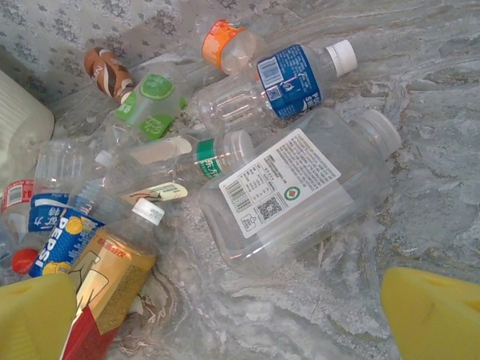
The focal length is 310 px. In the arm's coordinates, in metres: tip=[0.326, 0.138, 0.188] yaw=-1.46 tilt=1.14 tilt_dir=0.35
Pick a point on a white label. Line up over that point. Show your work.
White label: at (292, 171)
Where the gripper would land: (344, 348)
Offset right in the image ≈ -0.003 m
Offset up in the image ≈ 0.118 m
Image right, in the arm's axes = (cos(yaw), sin(yaw)) = (cos(-1.46), sin(-1.46)) = (0.111, -0.994)
Image up, in the arm's axes = (-sin(yaw), cos(yaw)) = (0.994, 0.111)
Move = offset right · image right + offset up · image up = -0.003 · (0.111, -0.994) + 0.118 · (0.994, 0.111) = (0.117, 0.016) m
New position = tip + move = (0.326, 0.138) + (0.117, 0.016) = (0.443, 0.154) m
Distance to move = √(0.117² + 0.016²) = 0.118 m
Lined up before the move (within 0.02 m)? 0.118 ≥ 0.02, so no
